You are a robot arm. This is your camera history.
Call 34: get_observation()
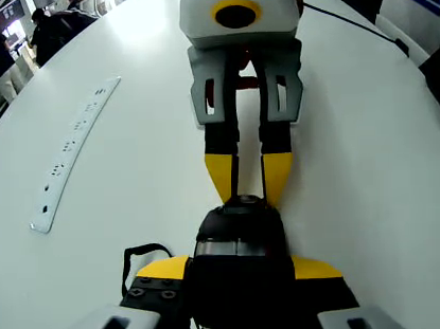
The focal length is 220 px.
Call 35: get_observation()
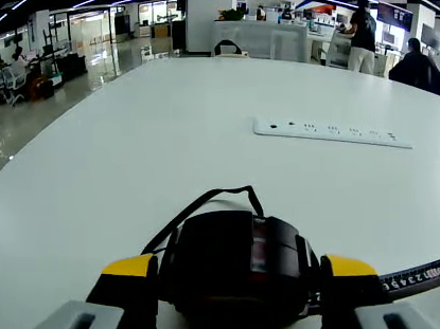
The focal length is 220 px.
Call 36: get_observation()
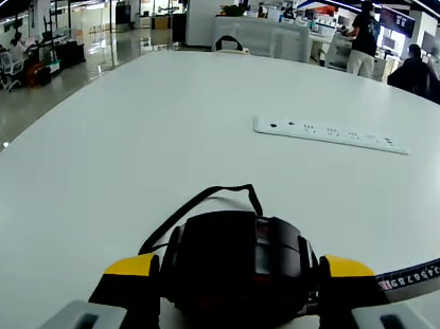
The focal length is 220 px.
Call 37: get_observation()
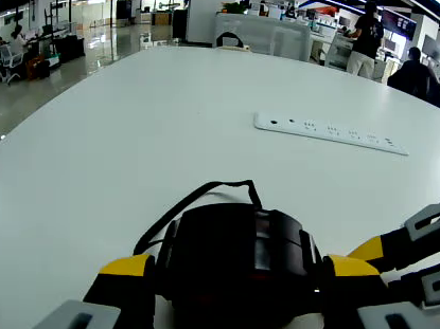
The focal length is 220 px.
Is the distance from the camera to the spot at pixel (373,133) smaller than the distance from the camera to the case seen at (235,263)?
No
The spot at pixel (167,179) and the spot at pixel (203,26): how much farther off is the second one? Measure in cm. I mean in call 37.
431.5cm
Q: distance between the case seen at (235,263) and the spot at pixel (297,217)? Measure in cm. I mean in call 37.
13.8cm
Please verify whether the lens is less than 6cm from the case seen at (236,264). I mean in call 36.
No
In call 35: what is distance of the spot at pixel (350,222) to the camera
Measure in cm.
19.0cm
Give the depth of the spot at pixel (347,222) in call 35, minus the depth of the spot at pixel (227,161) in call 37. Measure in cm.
-6.9cm
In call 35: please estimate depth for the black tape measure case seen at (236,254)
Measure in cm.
9.0cm
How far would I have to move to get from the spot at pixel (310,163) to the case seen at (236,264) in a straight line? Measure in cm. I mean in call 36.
22.4cm
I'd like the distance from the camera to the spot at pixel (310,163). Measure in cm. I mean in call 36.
27.4cm
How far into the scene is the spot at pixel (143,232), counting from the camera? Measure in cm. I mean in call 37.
17.9cm
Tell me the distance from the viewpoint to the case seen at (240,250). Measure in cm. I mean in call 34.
9.1cm
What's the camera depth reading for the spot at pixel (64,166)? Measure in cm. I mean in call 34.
26.7cm
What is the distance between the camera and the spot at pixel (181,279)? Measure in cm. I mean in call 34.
8.6cm
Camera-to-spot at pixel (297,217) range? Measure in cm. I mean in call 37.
20.0cm
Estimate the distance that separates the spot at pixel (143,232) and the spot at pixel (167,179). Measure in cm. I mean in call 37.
6.8cm
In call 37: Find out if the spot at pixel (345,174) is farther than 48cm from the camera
No
